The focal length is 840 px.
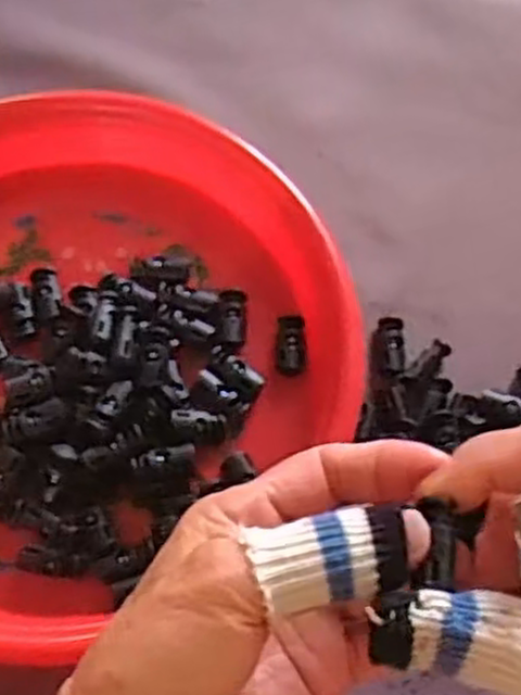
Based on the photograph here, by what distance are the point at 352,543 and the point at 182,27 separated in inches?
13.64

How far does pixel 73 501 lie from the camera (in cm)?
35.4

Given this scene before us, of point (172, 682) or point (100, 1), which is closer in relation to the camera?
point (172, 682)

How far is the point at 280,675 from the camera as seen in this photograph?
0.788 feet

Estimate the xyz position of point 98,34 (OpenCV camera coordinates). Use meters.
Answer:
(-0.086, -0.165, 0.468)

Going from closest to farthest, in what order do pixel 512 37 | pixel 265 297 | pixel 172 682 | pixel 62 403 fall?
pixel 172 682
pixel 62 403
pixel 265 297
pixel 512 37

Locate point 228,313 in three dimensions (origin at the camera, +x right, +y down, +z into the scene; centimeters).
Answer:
(-1.5, -1.5, 39.3)

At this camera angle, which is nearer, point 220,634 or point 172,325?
point 220,634

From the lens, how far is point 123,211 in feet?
1.390

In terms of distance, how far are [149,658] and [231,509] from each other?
0.055 metres

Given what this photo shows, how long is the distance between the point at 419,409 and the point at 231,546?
7.06 inches

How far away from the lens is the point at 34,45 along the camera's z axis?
465 millimetres

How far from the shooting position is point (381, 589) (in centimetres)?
21.2

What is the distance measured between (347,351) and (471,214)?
113mm

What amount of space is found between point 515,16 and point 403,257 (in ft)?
0.503

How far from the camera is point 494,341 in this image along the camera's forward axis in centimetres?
40.2

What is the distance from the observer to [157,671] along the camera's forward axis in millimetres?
202

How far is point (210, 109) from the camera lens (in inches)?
17.82

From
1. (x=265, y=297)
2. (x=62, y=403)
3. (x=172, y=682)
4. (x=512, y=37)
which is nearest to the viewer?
(x=172, y=682)

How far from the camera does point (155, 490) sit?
1.167 ft

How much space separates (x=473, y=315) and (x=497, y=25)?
0.164m

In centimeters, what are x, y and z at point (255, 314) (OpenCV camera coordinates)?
(-0.2, -1.5, 40.3)

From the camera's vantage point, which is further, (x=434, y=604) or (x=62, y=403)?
(x=62, y=403)
